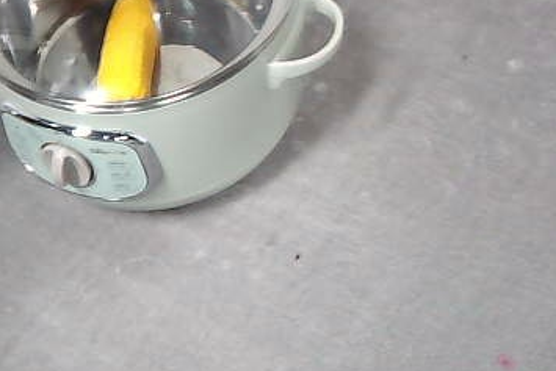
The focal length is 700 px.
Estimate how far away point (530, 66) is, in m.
0.591
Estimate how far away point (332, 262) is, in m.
0.528
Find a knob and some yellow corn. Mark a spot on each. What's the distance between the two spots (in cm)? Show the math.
Knob: pixel (71, 171), depth: about 49.6 cm
Yellow corn: pixel (130, 46), depth: about 54.8 cm
Gap across the image: about 11.1 cm
Depth gap = 54.8 - 49.6 = 5.2 cm
Straight-line distance = sqrt(gap across the image^2 + depth gap^2) = sqrt(11.1^2 + 5.2^2) = 12.3 cm
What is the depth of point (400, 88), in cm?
59.7
